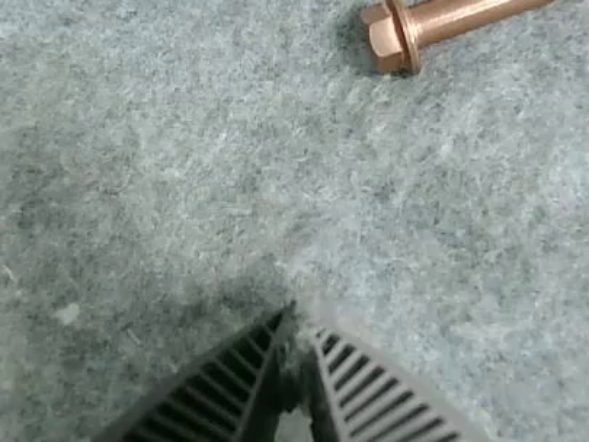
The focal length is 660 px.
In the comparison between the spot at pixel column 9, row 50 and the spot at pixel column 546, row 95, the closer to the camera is the spot at pixel column 546, row 95.
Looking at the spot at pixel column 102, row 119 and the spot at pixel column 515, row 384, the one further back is the spot at pixel column 102, row 119.
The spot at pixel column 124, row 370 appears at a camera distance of 0.152 m.
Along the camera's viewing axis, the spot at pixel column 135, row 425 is 0.096 m out.
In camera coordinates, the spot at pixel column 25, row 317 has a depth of 0.162 m.
